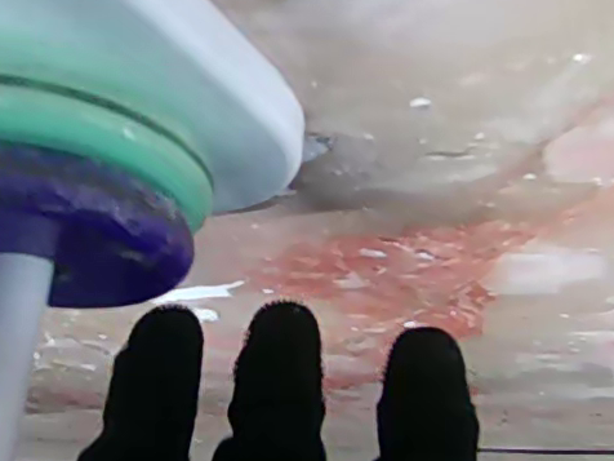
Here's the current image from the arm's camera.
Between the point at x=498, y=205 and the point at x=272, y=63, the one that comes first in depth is the point at x=272, y=63.
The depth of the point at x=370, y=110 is 5.4 inches.
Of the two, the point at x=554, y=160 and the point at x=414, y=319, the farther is the point at x=414, y=319.
